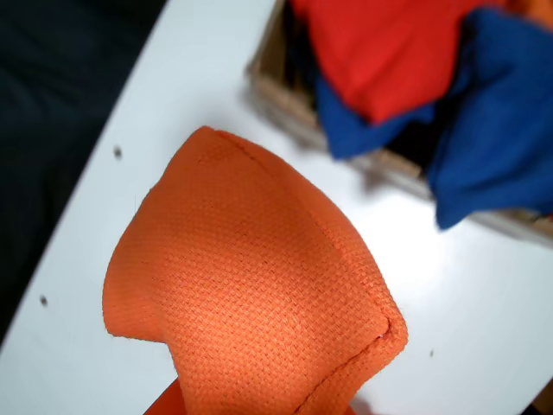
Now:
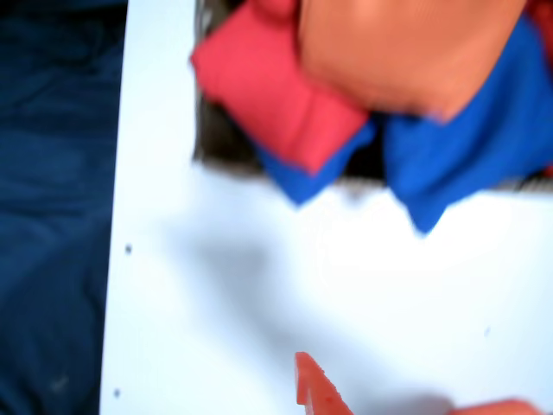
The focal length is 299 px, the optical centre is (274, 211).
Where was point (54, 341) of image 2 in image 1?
out of view
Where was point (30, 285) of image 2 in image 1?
out of view
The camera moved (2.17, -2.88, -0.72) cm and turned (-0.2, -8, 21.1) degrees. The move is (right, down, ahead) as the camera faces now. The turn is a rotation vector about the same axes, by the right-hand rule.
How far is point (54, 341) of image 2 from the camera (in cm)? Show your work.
Same point in image 1: out of view, so can't triangulate
Depth by eye ≈ 37.2 cm
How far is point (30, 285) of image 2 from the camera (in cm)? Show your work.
Same point in image 1: out of view, so can't triangulate
Depth by eye ≈ 34.7 cm
